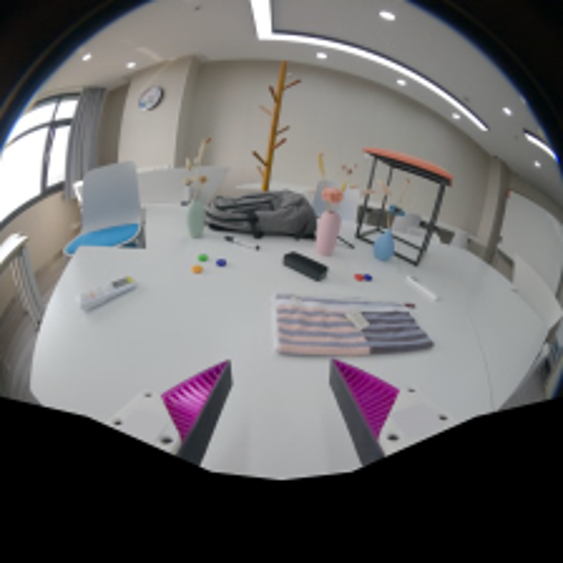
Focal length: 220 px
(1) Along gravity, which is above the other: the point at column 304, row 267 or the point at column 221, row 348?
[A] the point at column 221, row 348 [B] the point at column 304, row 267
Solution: [B]
